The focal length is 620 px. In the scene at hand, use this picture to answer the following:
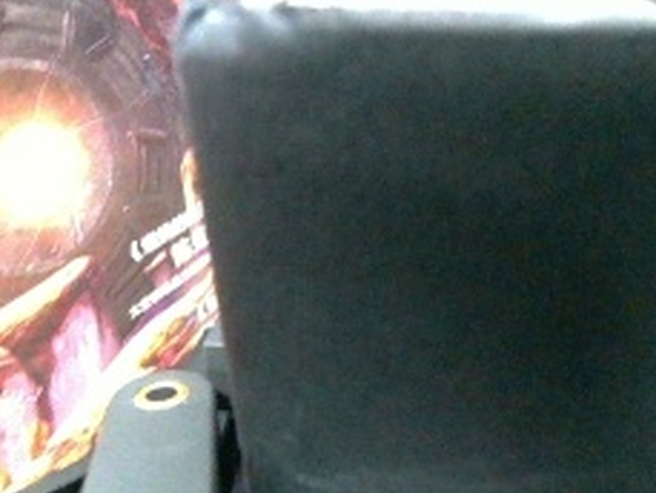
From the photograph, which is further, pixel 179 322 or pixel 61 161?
pixel 179 322

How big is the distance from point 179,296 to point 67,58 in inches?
3.39

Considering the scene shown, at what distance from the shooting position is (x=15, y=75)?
6.38 inches

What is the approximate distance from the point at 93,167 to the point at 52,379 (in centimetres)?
6.2

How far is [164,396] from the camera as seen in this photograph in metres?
0.080

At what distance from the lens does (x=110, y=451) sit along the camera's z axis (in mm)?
68

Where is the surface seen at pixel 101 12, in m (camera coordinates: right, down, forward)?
(-0.063, -0.065, 0.181)

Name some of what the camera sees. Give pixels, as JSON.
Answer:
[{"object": "black book", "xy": [511, 273]}]

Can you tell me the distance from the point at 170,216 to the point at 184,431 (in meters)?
0.152

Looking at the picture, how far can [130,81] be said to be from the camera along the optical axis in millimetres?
193

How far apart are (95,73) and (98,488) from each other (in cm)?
14.7

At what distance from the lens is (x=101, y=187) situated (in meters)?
0.190

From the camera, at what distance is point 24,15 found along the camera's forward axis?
162mm

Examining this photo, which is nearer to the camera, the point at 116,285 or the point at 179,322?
the point at 116,285

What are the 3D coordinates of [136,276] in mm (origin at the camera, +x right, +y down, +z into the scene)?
(-62, 10, 206)

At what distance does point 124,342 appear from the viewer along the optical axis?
20.5 cm

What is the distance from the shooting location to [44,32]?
6.59 inches
